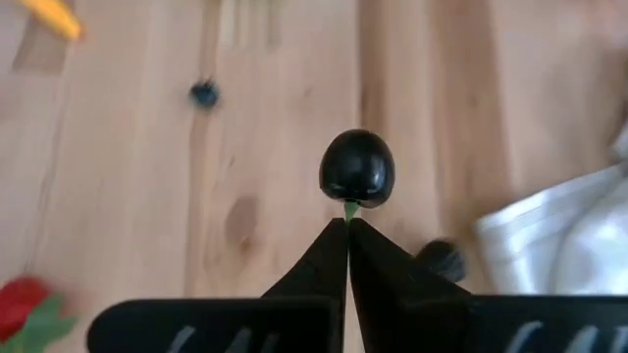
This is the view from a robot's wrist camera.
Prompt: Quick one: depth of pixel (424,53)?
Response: Close to 20 cm.

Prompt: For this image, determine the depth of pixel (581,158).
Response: 18 cm, roughly.

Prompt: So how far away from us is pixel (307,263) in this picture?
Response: Somewhere near 7 cm.

